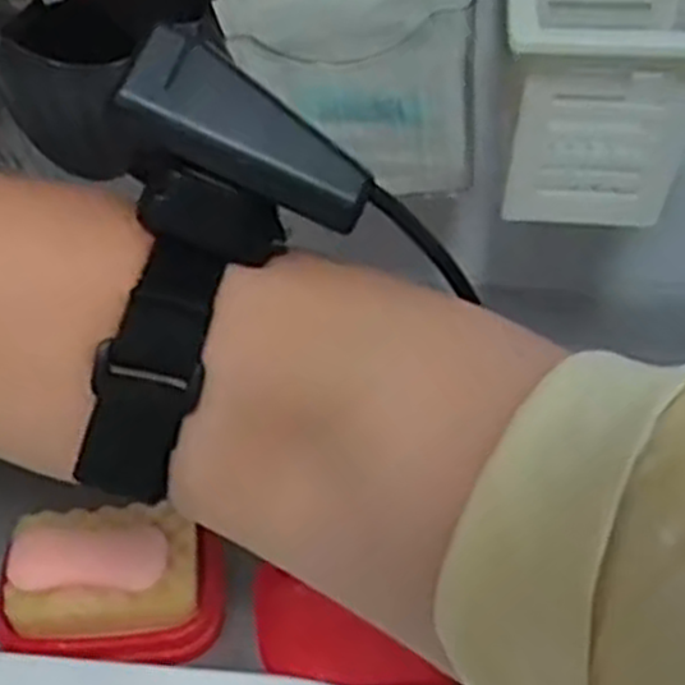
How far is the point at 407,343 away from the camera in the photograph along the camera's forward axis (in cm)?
25.3

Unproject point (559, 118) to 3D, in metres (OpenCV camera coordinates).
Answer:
(0.093, -0.097, 0.444)

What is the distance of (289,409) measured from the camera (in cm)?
25.0

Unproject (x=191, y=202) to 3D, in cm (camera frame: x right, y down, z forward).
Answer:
(-3.9, -3.5, 25.2)

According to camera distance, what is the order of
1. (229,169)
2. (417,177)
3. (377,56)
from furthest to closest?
1. (417,177)
2. (377,56)
3. (229,169)

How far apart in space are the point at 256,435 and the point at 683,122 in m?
0.28

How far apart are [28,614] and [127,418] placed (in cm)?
35.5

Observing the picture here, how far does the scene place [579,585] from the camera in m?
0.20

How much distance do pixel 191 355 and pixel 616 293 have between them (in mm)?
449

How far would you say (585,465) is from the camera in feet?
0.68

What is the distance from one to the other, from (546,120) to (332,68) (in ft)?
0.32

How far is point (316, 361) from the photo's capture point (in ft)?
0.82

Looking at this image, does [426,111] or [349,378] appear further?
[426,111]

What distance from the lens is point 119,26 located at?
415 mm

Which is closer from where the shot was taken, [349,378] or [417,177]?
[349,378]

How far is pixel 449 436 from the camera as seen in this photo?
0.25 m

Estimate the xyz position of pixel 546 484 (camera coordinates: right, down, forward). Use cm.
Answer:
(4.2, 3.0, 20.8)

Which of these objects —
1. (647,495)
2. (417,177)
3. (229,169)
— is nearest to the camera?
(647,495)

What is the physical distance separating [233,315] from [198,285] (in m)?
0.01

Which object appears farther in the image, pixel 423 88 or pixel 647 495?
pixel 423 88

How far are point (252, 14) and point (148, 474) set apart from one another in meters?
0.23

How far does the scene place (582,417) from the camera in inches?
8.47

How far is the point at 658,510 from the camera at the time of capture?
0.20 m
